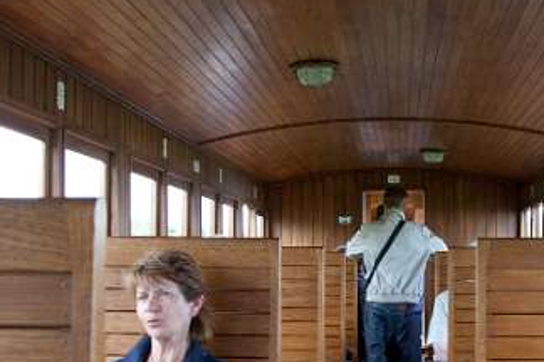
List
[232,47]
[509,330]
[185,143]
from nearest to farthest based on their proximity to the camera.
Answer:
[509,330] → [232,47] → [185,143]

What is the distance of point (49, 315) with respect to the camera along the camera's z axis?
1.15 metres

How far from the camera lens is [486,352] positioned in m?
2.37

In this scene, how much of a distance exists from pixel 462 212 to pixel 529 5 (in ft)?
27.6

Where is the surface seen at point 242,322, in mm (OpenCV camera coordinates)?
(-81, 409, 2327)

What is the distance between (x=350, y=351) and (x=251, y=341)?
4.21 m

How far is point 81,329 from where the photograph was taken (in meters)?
1.14

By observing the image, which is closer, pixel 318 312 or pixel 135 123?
pixel 318 312

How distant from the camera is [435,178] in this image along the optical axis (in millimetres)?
12367

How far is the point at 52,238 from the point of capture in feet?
3.80

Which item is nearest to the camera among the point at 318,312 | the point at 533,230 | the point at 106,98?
the point at 318,312

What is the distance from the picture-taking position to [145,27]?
473 cm

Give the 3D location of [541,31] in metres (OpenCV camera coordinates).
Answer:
(1.57, -0.88, 4.60)

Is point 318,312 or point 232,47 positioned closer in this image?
point 318,312

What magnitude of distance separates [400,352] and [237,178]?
18.8ft

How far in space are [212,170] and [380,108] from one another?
2892mm

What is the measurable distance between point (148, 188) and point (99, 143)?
58.8 inches

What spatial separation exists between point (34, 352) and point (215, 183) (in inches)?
342

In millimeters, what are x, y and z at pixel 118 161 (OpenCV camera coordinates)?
(-1168, -137, 6543)

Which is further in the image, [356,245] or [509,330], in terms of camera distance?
[356,245]

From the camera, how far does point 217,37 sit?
500 centimetres

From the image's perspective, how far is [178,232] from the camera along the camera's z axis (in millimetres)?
8789

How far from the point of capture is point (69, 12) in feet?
14.4
